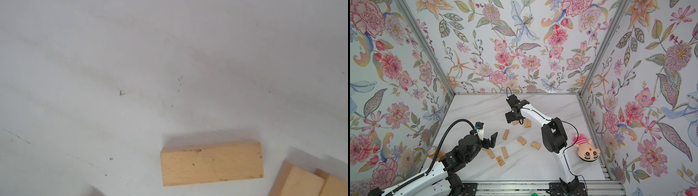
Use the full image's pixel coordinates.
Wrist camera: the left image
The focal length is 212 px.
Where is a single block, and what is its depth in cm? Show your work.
Location: (212, 163)
Opposite edges: (161, 167), (262, 158)
Apparent size = sqrt((262 - 161)**2 + (167 - 158)**2) = 101 px
Actual size ~ 7.5 cm
Depth = focal length * actual size / apparent size = 212 * 7.5 / 101 = 15.7 cm
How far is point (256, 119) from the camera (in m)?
0.17
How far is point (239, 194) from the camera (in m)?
0.17
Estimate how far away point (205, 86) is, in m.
0.17
